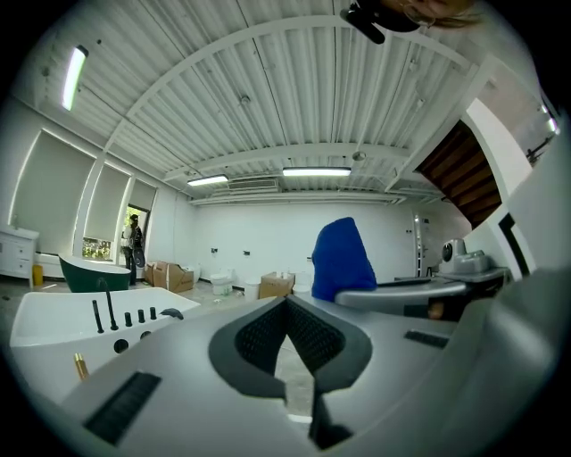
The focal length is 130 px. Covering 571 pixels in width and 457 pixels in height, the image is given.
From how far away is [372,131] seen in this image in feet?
5.037

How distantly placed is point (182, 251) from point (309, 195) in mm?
3925

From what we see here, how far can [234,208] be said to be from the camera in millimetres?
3749

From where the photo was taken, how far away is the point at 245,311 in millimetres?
79

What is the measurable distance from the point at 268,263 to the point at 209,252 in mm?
1854

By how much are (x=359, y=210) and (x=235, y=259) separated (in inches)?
139.34

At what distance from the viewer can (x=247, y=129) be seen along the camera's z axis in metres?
1.727

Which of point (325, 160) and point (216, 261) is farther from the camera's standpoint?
point (216, 261)

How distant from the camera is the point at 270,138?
190.0 cm

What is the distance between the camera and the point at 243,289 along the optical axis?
329.2 centimetres

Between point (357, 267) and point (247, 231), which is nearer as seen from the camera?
point (357, 267)

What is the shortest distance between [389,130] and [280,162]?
6.493 ft

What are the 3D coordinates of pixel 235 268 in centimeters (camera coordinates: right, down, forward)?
(-133.2, 103.0, 344.3)

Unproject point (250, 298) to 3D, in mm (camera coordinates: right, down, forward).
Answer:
(-695, 1359, 2457)

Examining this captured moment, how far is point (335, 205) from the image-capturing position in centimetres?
326.9

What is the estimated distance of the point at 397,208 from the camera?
299.4cm

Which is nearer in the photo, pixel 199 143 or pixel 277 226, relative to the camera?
pixel 199 143
